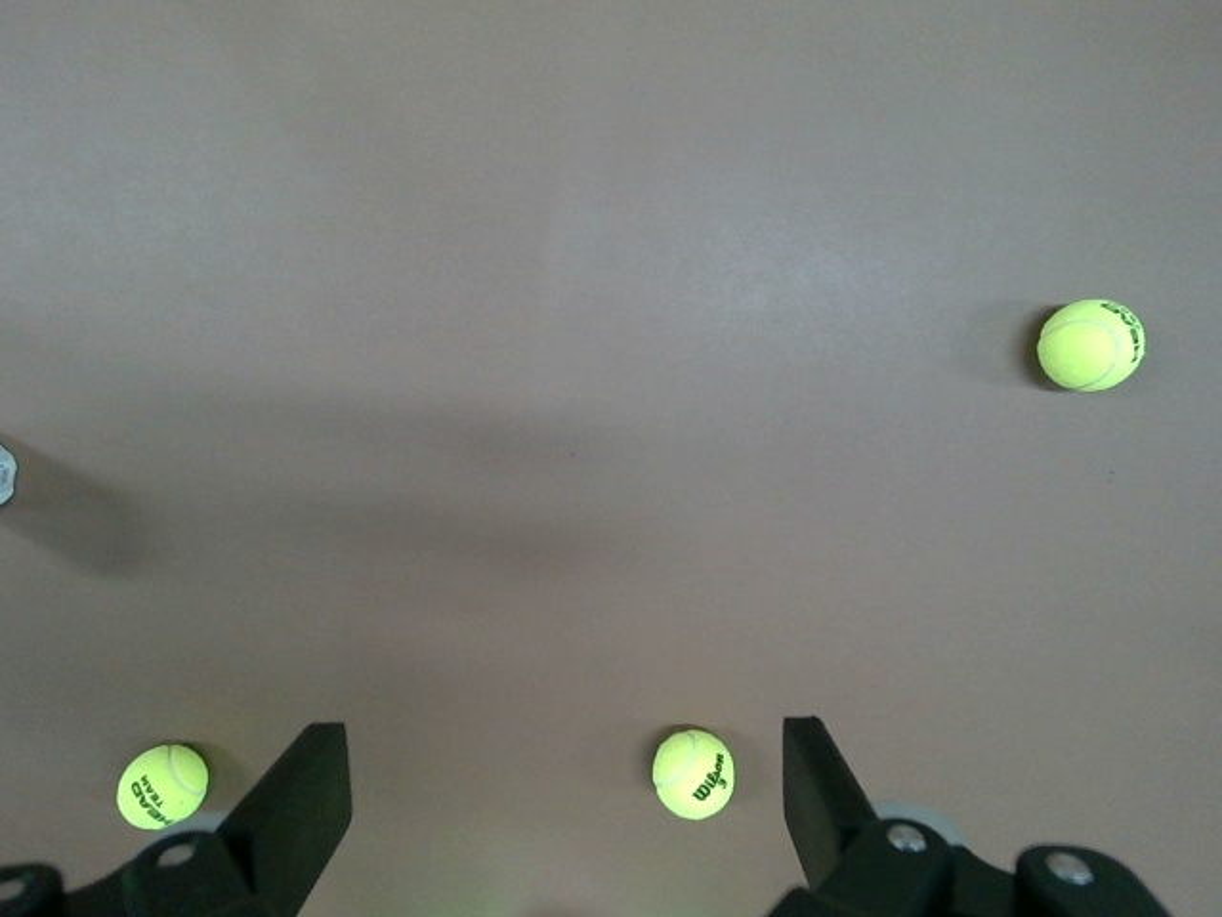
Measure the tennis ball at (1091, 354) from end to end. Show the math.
Actual size ≈ 6.4 cm
Edge pixels: (1091, 300), (1091, 390)
Size in pixels = 390 - 300 = 90 px
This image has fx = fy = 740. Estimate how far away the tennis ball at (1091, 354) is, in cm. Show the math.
Depth = focal length × actual size / size in pixels = 740 × 6.4 / 90 = 52.6 cm
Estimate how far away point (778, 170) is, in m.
0.561
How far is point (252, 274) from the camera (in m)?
0.594
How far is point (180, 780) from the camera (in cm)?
63.1
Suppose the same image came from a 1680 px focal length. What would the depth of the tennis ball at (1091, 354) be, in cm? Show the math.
Depth = focal length × actual size / size in pixels = 1680 × 6.4 / 90 = 119.5 cm
